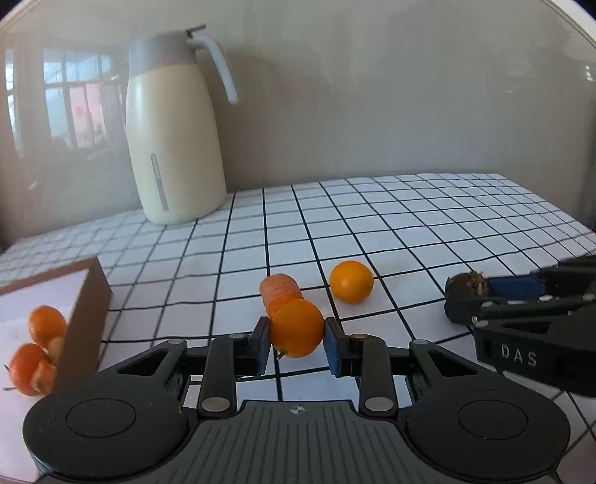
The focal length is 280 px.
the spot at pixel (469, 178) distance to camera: 46 cm
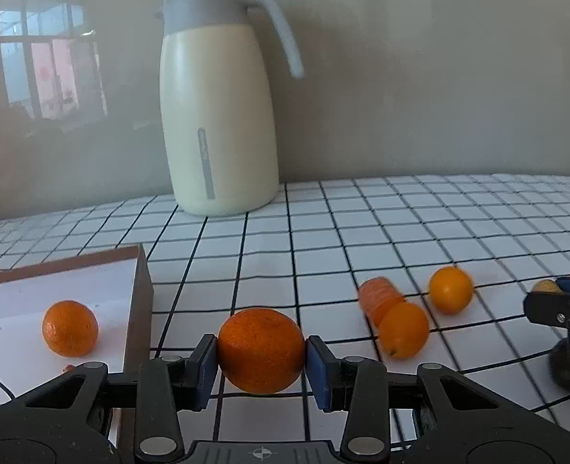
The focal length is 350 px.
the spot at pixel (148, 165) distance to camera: 50 cm
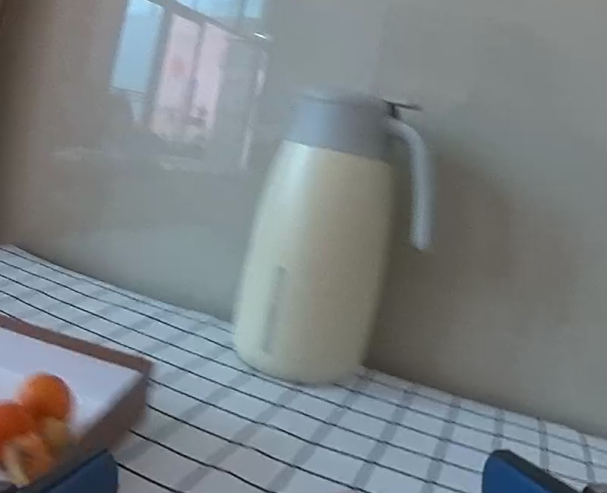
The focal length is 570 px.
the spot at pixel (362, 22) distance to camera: 60 cm
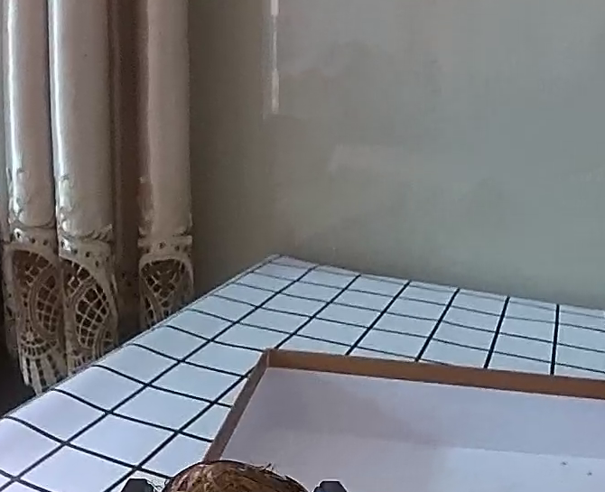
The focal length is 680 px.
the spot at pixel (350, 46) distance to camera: 65 cm
